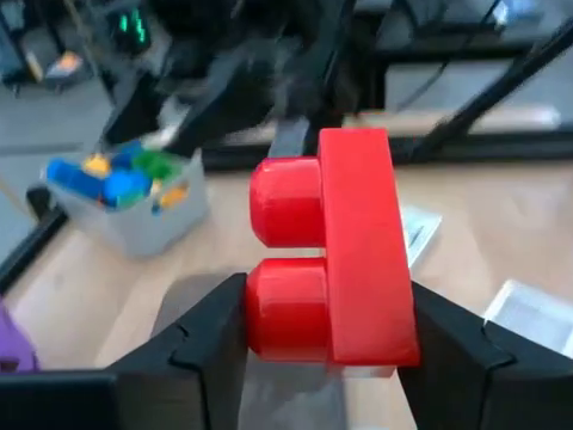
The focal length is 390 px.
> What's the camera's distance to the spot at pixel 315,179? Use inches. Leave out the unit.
4.0
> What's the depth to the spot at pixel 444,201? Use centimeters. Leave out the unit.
47.8
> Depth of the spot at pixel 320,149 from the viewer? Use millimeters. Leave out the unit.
105
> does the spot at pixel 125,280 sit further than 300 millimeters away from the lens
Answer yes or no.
yes
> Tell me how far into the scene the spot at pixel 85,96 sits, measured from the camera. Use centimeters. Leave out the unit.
363.9
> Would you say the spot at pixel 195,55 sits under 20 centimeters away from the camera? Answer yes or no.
no
